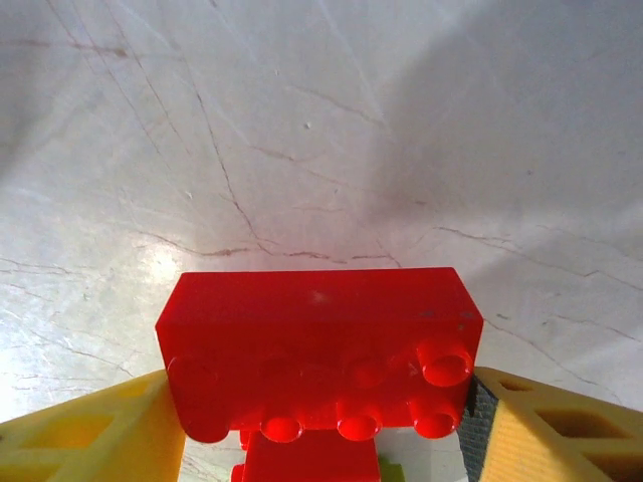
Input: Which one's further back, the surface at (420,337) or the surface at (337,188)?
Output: The surface at (337,188).
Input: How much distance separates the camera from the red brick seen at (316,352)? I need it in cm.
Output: 7.9 cm.
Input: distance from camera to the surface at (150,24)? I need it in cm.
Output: 8.6 cm.
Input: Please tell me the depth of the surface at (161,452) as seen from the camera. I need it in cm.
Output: 7.7 cm.
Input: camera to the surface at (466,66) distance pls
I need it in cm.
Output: 9.1 cm.
